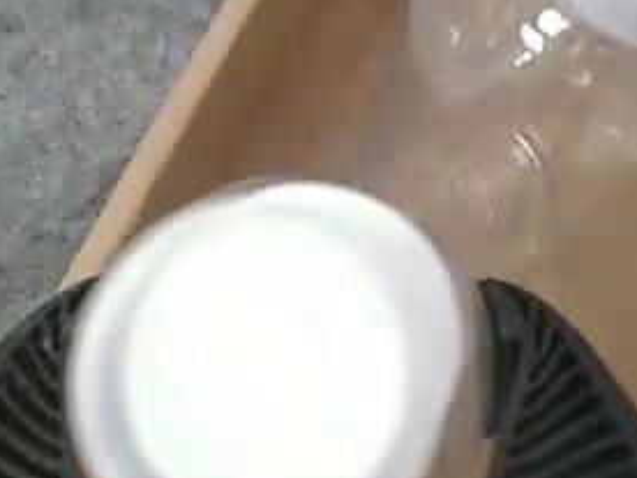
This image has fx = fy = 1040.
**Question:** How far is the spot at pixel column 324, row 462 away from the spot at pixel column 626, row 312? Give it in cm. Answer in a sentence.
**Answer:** The distance from the spot at pixel column 324, row 462 to the spot at pixel column 626, row 312 is 12.7 cm.

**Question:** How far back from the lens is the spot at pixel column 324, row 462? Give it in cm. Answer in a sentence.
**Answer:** The camera is separated from the spot at pixel column 324, row 462 by 10.1 cm.

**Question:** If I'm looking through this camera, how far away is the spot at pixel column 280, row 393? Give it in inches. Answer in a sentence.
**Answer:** Along the camera's viewing axis, the spot at pixel column 280, row 393 is 4.0 in out.

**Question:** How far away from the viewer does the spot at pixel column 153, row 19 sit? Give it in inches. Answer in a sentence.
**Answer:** The distance between the lens and the spot at pixel column 153, row 19 is 8.4 in.

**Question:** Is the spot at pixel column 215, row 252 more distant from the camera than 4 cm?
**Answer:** yep

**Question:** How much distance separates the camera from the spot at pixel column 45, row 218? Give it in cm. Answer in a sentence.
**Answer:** The spot at pixel column 45, row 218 is at a depth of 20.1 cm.

